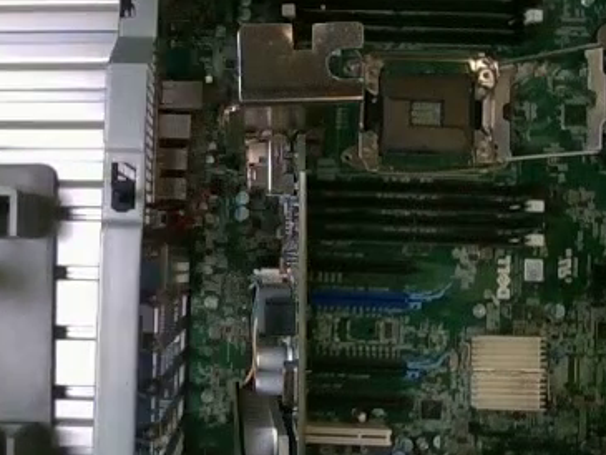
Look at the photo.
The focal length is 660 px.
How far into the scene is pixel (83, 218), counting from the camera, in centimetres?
42.1 cm.
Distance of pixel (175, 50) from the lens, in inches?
16.1 in.
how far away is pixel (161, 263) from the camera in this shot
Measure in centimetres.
30.4 cm.
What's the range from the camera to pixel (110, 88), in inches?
10.0 in.
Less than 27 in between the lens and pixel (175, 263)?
Yes.
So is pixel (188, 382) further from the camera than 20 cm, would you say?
Yes.
